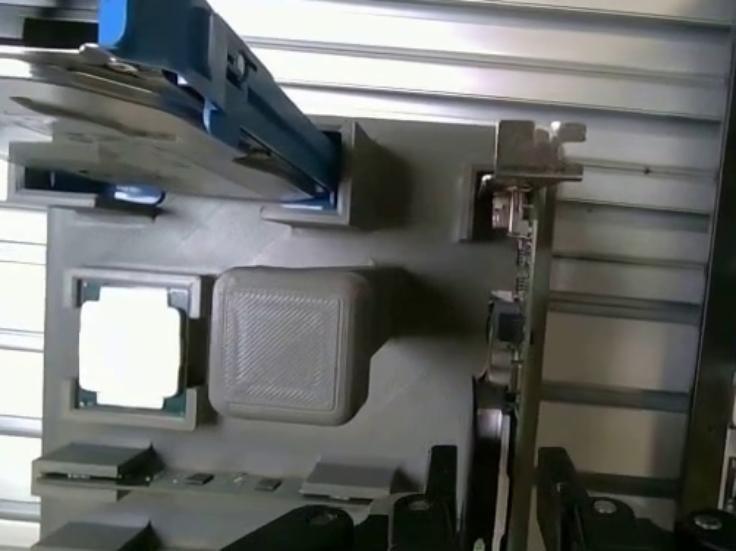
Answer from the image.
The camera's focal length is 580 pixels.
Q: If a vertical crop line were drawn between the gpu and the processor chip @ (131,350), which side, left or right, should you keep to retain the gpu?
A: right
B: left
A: A
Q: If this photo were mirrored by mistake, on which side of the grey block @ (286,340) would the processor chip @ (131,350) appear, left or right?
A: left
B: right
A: B
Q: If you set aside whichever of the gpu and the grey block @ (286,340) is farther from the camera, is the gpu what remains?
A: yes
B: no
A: B
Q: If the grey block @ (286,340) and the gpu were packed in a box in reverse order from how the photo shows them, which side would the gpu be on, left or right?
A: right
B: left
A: B
